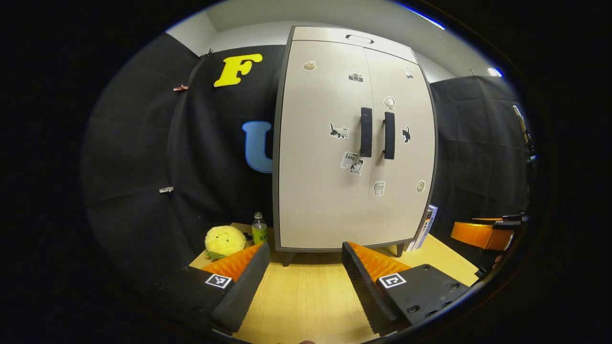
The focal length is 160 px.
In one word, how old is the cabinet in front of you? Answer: Unknown
camera to the yellow plush toy at (224, 240) distance pls
In m, please. Answer: 0.456
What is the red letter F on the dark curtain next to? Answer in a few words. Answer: The F is yellow, not red; it's near a blue letter.
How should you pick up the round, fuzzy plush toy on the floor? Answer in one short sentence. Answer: Close the gripper gently around its middle, since it looks soft and squashable.
